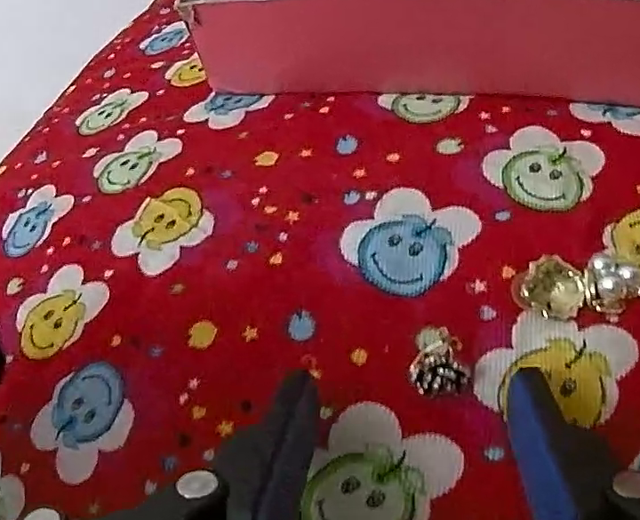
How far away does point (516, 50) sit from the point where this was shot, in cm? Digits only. 17.1
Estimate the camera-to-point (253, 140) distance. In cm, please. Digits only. 20.9
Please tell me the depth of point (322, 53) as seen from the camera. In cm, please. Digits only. 20.2
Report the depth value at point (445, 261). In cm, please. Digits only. 15.2
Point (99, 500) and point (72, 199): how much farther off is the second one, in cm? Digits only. 8.5
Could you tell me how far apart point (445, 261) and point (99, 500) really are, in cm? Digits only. 12.0
